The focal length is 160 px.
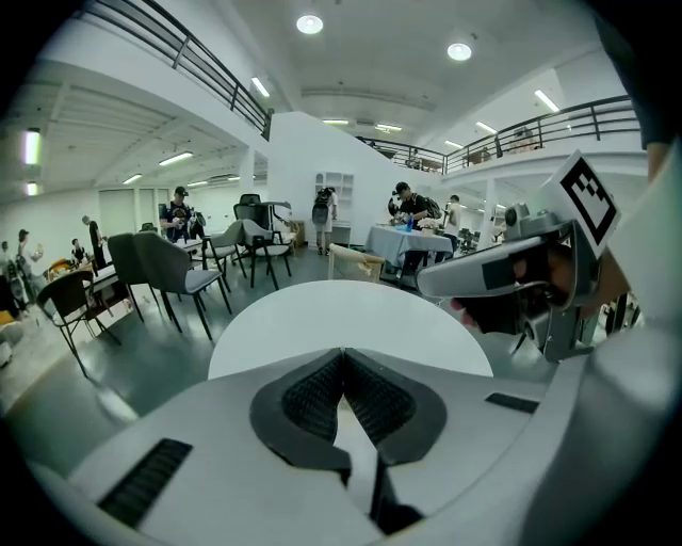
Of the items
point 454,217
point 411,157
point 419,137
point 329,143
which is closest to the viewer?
point 454,217

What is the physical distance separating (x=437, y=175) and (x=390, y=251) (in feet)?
19.202

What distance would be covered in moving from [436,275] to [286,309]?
34.6 centimetres

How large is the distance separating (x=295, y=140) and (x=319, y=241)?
3010mm

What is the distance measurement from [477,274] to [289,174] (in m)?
4.893

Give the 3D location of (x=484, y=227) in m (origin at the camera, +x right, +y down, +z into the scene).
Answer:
(3.830, -1.149, 3.411)

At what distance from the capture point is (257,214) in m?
2.460

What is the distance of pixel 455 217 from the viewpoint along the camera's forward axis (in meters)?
2.830

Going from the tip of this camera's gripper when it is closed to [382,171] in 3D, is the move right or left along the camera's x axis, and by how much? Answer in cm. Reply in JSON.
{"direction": "right", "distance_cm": 111.4}

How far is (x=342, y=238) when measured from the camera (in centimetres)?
436.6

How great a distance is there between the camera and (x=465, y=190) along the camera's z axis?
5.268 metres

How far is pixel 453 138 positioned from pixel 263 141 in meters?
9.114

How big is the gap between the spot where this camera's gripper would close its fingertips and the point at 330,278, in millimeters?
1027

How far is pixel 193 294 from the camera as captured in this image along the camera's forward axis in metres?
0.841

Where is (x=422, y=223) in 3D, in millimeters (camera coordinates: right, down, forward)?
(923, -535, 1678)

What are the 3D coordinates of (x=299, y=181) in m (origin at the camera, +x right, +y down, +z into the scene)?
(-1.105, -2.404, 3.984)

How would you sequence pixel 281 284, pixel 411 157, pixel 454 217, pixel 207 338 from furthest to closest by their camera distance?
pixel 411 157 > pixel 454 217 > pixel 281 284 > pixel 207 338

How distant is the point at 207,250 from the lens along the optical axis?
1.587 meters

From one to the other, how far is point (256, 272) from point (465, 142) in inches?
444.67

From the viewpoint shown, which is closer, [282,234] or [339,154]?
[282,234]

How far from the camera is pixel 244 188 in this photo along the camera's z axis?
3.221 meters

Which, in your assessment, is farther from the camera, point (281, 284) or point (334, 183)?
point (334, 183)

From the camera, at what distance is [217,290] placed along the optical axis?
1730 millimetres

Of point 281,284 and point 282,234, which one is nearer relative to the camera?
point 281,284

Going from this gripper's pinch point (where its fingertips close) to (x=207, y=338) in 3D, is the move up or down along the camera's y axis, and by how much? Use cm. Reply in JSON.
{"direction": "down", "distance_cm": 48.8}

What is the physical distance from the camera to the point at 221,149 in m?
3.207

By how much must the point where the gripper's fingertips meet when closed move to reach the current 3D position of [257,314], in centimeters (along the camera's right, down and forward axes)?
(-20.3, 4.8, 23.7)
